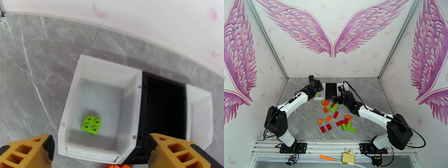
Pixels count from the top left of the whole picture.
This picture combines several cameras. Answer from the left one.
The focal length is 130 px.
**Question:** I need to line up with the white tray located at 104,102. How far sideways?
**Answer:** right by 0.007 m

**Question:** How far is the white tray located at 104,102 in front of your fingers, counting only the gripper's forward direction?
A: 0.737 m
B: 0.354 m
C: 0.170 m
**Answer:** C: 0.170 m

